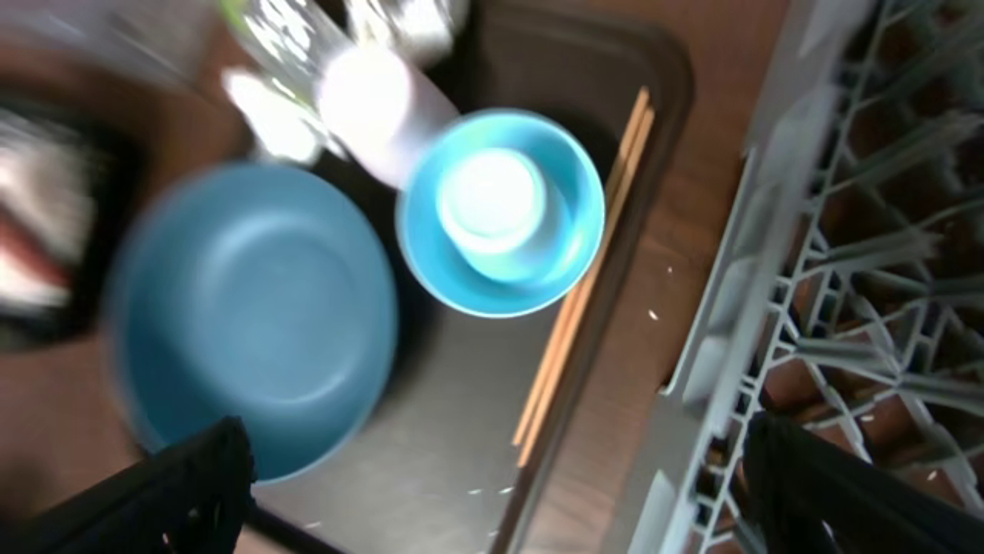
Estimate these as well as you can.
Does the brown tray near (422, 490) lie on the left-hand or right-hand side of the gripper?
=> Left.
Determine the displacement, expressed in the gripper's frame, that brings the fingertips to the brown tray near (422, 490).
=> 1.7 inches left, 7.6 inches down, 6.6 inches forward.
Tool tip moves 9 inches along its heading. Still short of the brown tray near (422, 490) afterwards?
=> No.
